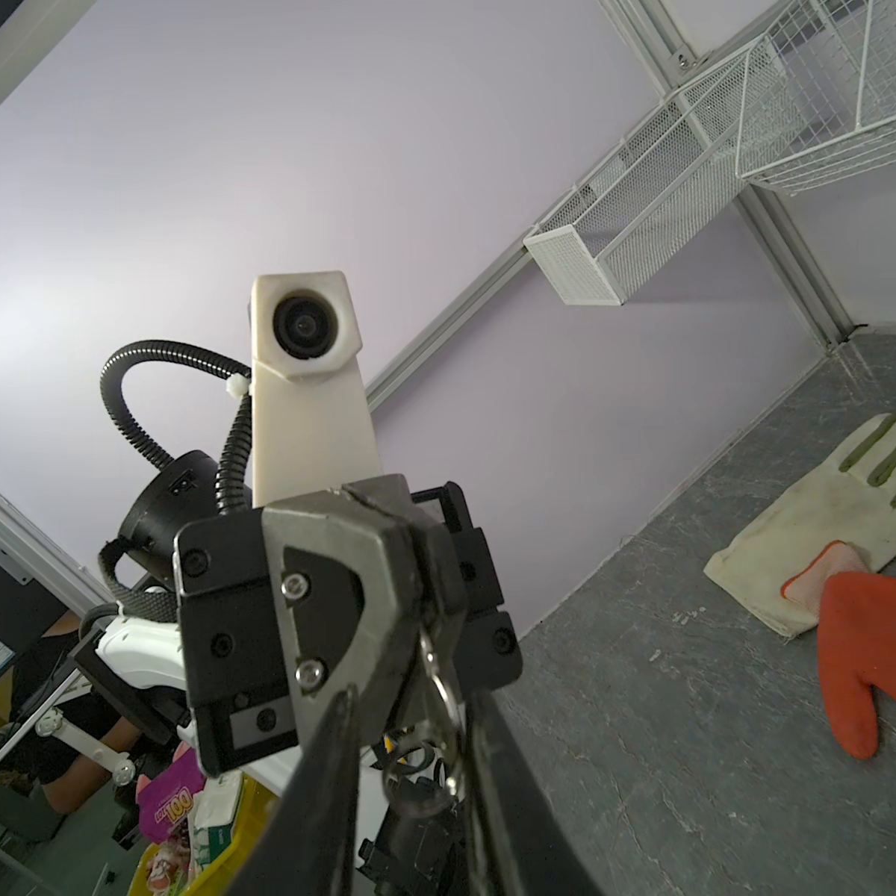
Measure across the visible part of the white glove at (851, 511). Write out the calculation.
Physical size: about 12.2 cm
Edge pixels: (814, 468), (893, 558)
Size in pixels = sqrt((893 - 814)^2 + (558 - 468)^2) = 120 px
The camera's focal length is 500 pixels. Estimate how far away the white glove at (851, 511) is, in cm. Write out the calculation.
Depth = focal length * physical size / size in pixels = 500 * 12.2 / 120 = 50.8 cm
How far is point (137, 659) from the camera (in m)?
0.386
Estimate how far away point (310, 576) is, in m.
0.138
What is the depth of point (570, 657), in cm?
63.0
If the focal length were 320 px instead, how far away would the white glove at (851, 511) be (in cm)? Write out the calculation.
Depth = focal length * physical size / size in pixels = 320 * 12.2 / 120 = 32.5 cm
